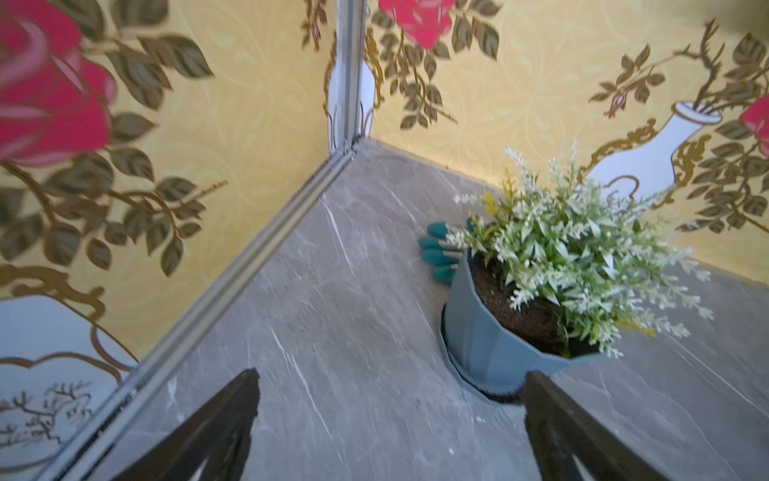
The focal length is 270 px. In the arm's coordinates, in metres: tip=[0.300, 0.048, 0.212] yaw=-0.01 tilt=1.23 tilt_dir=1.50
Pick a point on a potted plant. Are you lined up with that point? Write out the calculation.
Potted plant: pixel (482, 333)
Spot straight below the gripper: (351, 457)
Gap right in the picture: about 0.096 m
Gap up in the picture: about 0.068 m
Picture right, in the arm's axes = (cos(yaw), sin(yaw)) = (cos(-0.01), sin(-0.01)) = (1.000, -0.010)
Picture up, in the arm's axes = (-sin(yaw), cos(yaw)) = (0.010, 1.000)
Move = gap right * picture right + gap up * picture up = 0.096 * (1.000, -0.010) + 0.068 * (0.010, 1.000) = (0.097, 0.067) m
Goal = tip + move = (0.300, 0.048) + (0.097, 0.067) = (0.397, 0.115) m
Distance to move = sqrt(0.097^2 + 0.067^2) = 0.118 m
Lined up (within 0.02 m)? 0.118 >= 0.02, so no
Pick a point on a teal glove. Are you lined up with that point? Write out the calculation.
Teal glove: pixel (437, 254)
Spot straight below the gripper: (351, 457)
Gap right in the picture: about 0.102 m
Gap up in the picture: about 0.214 m
Picture right, in the arm's axes = (cos(yaw), sin(yaw)) = (cos(-0.01), sin(-0.01)) = (1.000, -0.010)
Picture up, in the arm's axes = (-sin(yaw), cos(yaw)) = (0.010, 1.000)
Move = gap right * picture right + gap up * picture up = 0.102 * (1.000, -0.010) + 0.214 * (0.010, 1.000) = (0.104, 0.213) m
Goal = tip + move = (0.300, 0.048) + (0.104, 0.213) = (0.404, 0.261) m
Distance to move = sqrt(0.104^2 + 0.213^2) = 0.237 m
Lined up (within 0.02 m)? 0.237 >= 0.02, so no
